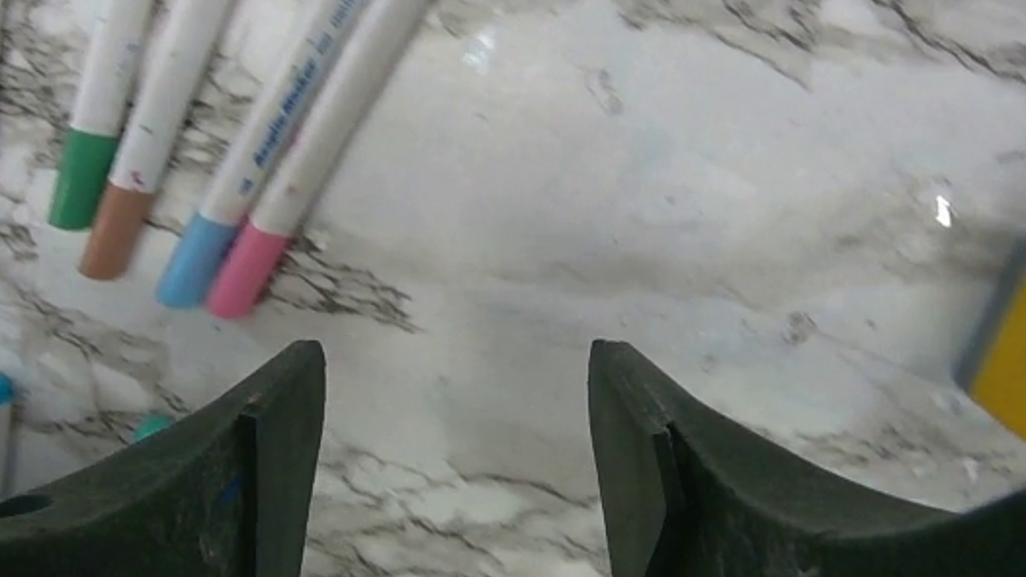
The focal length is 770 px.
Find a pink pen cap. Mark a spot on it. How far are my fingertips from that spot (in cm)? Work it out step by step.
Where the fingertips would meet: at (456, 354), depth ≈ 14.9 cm
Pink pen cap: at (256, 255), depth ≈ 21.3 cm
Forward = object depth - fingertip depth = 21.3 - 14.9 = 6.4 cm
Right of the fingertips ≈ -5.8 cm
Down from the fingertips ≈ -2.0 cm
Total distance = √(forward² + right² + down²) = √(6.4² + (-5.8)² + (-2.0)²) = 8.9 cm
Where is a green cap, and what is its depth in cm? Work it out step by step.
Position in the image: (86, 153)
Opposite edges: (72, 229), (93, 135)
Span in the image = √((93 - 72)² + (229 - 135)²) = 96 px
Actual span ≈ 2.9 cm
Distance = focal length · actual span / span in the image = 770 · 2.9 / 96 = 23.3 cm
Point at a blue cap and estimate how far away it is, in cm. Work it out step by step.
Position in the image: (204, 247)
Opposite edges: (175, 252), (217, 273)
Span in the image = √((217 - 175)² + (273 - 252)²) = 47 px
Actual span ≈ 1.3 cm
Distance = focal length · actual span / span in the image = 770 · 1.3 / 47 = 21.3 cm
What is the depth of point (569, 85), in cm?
19.7
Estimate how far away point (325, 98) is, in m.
0.203
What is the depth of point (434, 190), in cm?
20.9
